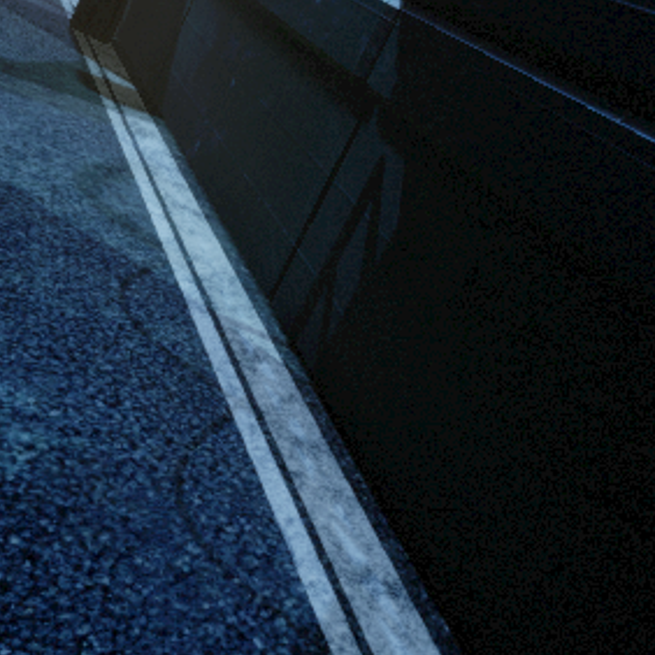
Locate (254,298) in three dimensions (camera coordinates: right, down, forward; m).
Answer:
(-0.68, -0.33, 7.30)

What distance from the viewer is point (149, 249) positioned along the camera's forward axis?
718 centimetres

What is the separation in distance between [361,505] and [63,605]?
2113 mm

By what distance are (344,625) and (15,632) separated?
166cm

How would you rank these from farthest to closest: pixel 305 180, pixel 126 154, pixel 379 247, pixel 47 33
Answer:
pixel 47 33, pixel 126 154, pixel 305 180, pixel 379 247

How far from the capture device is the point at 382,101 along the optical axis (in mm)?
5935

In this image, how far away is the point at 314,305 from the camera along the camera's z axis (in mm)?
6559

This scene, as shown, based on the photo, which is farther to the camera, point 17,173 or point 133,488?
point 17,173

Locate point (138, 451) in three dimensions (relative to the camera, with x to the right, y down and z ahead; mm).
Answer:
(-1107, 691, 4817)

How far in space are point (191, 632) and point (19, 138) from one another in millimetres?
5956

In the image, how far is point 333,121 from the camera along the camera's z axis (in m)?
6.85

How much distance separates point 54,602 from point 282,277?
3919 mm

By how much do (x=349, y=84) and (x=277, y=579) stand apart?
430 centimetres

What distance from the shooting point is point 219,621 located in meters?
4.07

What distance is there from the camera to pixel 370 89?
19.9 feet

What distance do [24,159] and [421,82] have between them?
4338mm

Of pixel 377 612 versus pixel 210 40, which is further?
pixel 210 40

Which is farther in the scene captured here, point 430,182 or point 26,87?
point 26,87

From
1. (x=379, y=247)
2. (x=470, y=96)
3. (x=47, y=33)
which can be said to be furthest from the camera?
(x=47, y=33)

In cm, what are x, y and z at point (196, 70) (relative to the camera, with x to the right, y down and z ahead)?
(-183, -363, 1019)

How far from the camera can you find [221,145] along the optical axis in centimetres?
893

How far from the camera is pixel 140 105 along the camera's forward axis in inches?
439

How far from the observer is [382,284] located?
580cm
